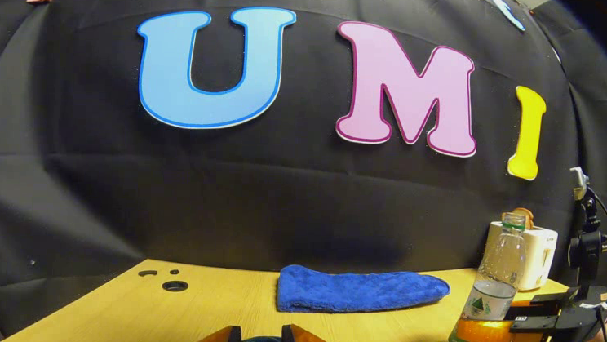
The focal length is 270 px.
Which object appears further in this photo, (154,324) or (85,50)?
(85,50)

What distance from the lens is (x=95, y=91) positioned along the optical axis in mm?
402

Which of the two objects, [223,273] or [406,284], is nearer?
[406,284]

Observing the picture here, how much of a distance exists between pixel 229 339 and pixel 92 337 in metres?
0.278

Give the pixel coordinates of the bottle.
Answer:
(488,293)

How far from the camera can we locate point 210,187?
0.478m

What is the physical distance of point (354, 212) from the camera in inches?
20.10

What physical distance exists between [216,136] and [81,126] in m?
0.324

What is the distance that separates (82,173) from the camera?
0.423m

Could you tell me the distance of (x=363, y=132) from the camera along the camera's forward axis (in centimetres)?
48.8

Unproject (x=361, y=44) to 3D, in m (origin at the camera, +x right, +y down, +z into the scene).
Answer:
(0.133, -0.301, 0.475)

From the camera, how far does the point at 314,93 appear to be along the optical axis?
1.567ft

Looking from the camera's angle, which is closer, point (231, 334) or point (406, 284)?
point (231, 334)

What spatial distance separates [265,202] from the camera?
49.3 cm

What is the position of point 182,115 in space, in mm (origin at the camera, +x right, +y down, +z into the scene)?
(-216, -123, 429)

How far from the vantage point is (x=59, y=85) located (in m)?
0.376

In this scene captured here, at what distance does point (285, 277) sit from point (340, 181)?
9.54 inches

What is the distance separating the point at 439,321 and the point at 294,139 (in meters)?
0.455
